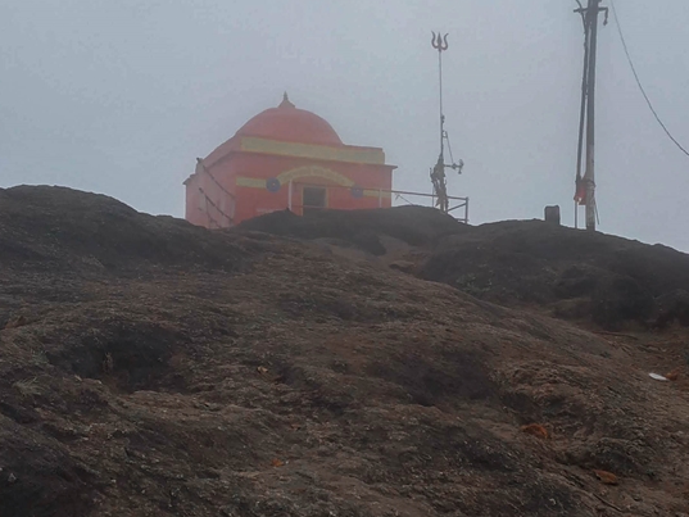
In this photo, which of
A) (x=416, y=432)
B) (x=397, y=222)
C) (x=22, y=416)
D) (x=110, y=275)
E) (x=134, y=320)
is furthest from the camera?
(x=397, y=222)

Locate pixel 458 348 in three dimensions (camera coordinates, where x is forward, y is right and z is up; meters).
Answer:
(5.98, 0.76, -0.60)

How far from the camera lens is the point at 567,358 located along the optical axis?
6484 millimetres

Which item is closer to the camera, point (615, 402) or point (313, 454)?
point (313, 454)

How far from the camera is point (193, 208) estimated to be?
2601cm

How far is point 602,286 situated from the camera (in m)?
10.4

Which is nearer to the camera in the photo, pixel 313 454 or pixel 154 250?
pixel 313 454

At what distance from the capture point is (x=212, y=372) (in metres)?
4.88

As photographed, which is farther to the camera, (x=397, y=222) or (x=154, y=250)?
(x=397, y=222)

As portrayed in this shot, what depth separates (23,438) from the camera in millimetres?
3176

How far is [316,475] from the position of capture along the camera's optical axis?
369cm

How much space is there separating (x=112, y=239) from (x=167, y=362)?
3.79 metres

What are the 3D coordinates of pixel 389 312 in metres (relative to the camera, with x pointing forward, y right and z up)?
(7.15, 0.36, -0.43)

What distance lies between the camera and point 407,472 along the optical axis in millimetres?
3931

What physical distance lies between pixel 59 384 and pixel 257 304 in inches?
111

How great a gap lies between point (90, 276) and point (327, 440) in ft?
12.2

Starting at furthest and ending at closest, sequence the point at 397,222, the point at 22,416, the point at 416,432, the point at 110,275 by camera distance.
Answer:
1. the point at 397,222
2. the point at 110,275
3. the point at 416,432
4. the point at 22,416

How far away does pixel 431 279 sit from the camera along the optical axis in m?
12.7

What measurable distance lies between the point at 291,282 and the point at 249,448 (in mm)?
3837

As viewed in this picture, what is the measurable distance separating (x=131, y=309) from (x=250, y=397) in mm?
1357

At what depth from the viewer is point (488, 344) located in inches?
249

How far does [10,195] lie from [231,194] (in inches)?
543

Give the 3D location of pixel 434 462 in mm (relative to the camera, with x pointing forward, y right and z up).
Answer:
(4069, 408, -928)
